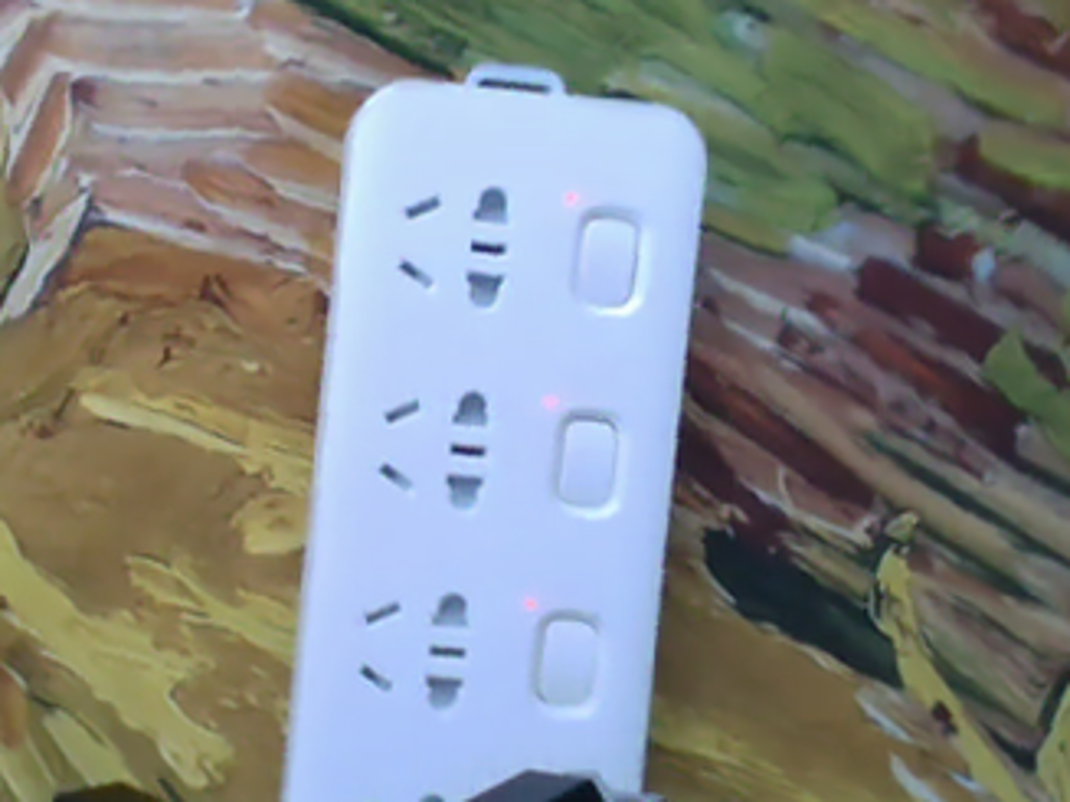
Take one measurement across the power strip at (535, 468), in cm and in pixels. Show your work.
True span ≈ 7.2 cm
Endpoints: (320, 447), (668, 481)
Span in the image = sqrt((668 - 320)^2 + (481 - 447)^2) = 350 px
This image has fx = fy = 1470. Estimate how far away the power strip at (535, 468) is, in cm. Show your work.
Depth = focal length * true span / span in the image = 1470 * 7.2 / 350 = 30.2 cm
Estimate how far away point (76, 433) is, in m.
0.32
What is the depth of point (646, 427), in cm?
30.3
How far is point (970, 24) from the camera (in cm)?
33.2
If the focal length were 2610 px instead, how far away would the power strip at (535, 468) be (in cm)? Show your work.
Depth = focal length * true span / span in the image = 2610 * 7.2 / 350 = 53.7 cm
